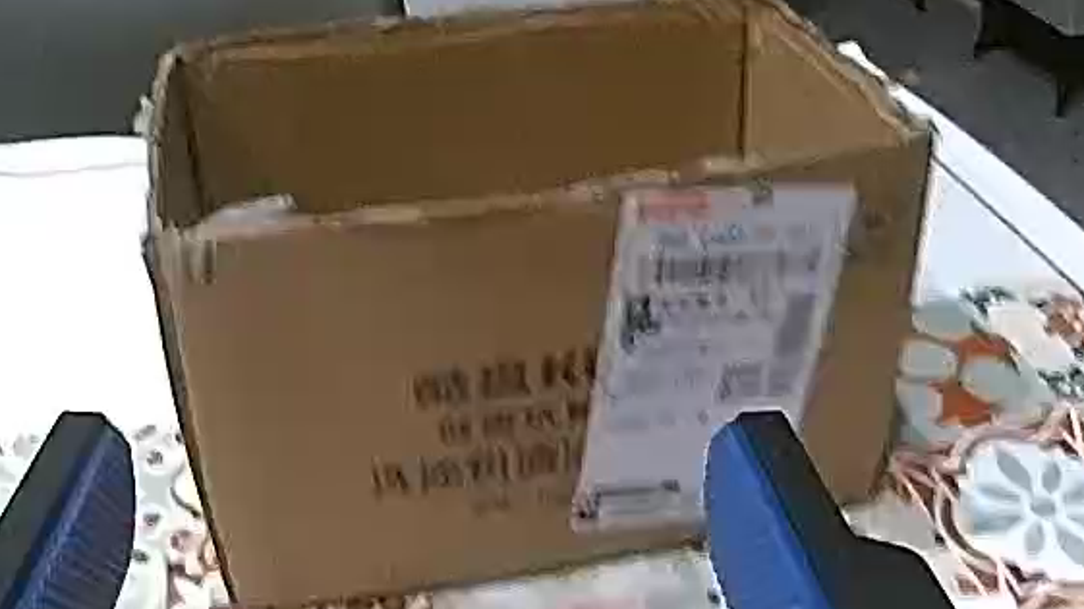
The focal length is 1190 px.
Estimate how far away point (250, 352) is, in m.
0.324
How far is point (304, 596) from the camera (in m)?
0.371
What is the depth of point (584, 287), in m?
0.330
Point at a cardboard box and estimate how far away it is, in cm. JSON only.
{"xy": [395, 217], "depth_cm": 31.4}
